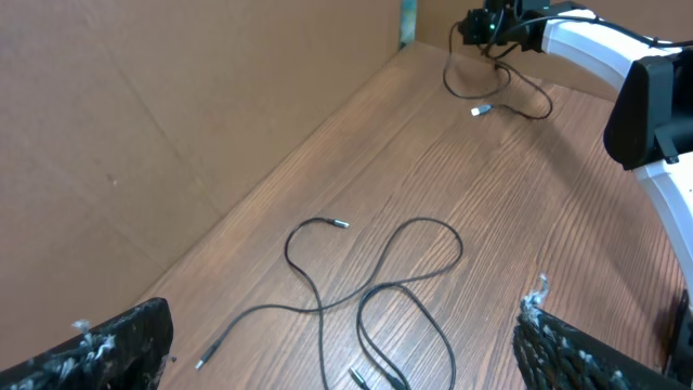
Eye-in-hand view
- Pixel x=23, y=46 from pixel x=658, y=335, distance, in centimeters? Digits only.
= 90.3
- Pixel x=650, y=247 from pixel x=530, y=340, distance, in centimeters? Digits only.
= 70.5
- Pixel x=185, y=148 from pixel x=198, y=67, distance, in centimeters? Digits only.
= 13.4
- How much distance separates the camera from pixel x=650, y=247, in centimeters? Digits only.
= 60.3
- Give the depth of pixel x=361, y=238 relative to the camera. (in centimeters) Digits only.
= 66.8
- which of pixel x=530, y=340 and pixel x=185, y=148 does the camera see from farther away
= pixel x=185, y=148
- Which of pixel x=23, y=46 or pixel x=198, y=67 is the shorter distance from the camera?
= pixel x=23, y=46
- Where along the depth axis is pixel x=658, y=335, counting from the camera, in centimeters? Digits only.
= 52.3
